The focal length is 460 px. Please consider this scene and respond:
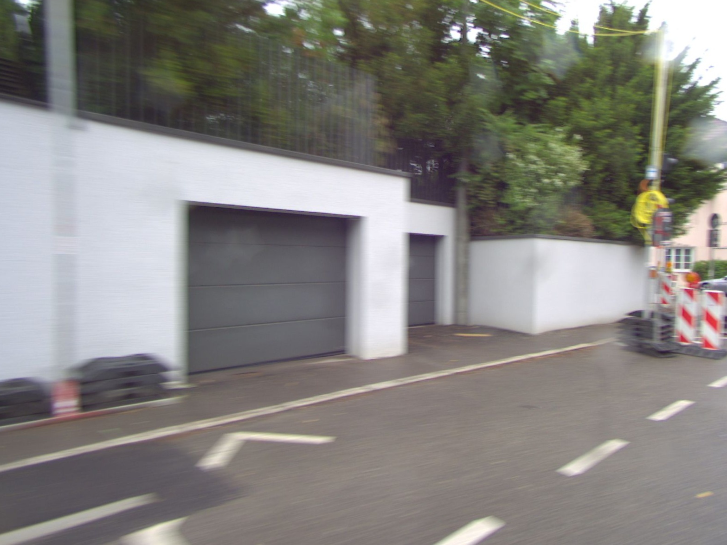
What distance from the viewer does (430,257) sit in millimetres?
11035

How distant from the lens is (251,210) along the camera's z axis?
20.3 feet

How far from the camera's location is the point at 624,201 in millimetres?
11864

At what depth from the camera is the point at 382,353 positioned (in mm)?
7168

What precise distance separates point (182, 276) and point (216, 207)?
0.93 m

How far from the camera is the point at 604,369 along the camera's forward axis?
6.57 m

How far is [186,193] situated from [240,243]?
1039 millimetres

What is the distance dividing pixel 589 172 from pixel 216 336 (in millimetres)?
9617

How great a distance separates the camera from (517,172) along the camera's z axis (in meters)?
9.84

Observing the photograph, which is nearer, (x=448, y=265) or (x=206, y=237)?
(x=206, y=237)

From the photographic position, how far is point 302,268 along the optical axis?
6.76 meters

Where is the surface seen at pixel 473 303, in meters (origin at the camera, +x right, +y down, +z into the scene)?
(2.68, 0.73, 10.89)

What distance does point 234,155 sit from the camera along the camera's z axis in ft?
18.7

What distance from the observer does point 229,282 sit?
6.13 meters

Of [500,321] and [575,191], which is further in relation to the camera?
[575,191]

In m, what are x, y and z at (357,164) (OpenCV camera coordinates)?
(-0.08, -1.52, 6.76)

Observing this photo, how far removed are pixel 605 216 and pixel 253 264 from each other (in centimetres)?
903

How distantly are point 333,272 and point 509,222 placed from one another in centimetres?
511

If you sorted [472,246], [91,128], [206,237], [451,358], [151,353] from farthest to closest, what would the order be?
[472,246] → [451,358] → [206,237] → [151,353] → [91,128]

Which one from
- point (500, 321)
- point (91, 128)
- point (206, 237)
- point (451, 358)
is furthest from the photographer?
point (500, 321)

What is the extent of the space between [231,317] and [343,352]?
6.06 ft

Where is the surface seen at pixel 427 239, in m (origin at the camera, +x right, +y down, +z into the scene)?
(1.57, -0.78, 10.96)

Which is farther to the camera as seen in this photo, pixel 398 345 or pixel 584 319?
pixel 584 319
